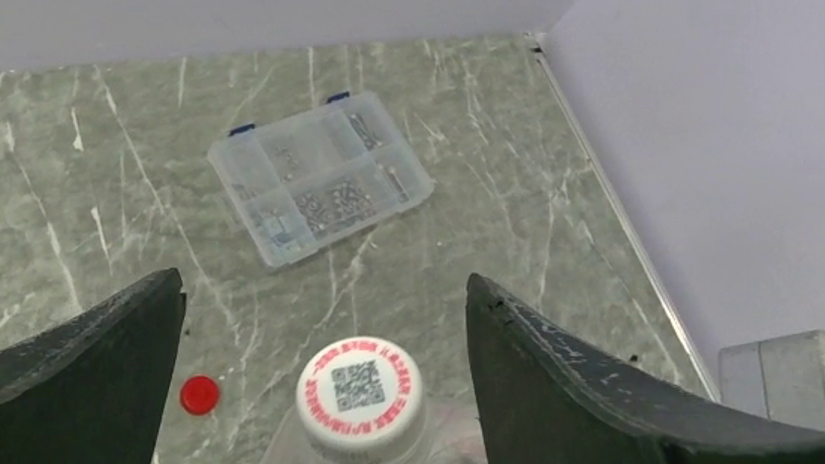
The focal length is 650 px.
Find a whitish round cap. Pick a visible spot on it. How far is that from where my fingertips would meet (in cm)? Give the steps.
Where the fingertips would meet: pixel (323, 286), depth: about 14.9 cm
Whitish round cap: pixel (358, 394), depth: about 14.6 cm
Forward = object depth - fingertip depth = 14.6 - 14.9 = -0.3 cm
Right of the fingertips: about 0.8 cm
Down from the fingertips: about 2.4 cm
Straight-line distance = sqrt(forward^2 + right^2 + down^2) = sqrt((-0.3)^2 + 0.8^2 + 2.4^2) = 2.5 cm
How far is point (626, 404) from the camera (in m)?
0.075
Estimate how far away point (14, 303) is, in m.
0.537
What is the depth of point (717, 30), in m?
0.715
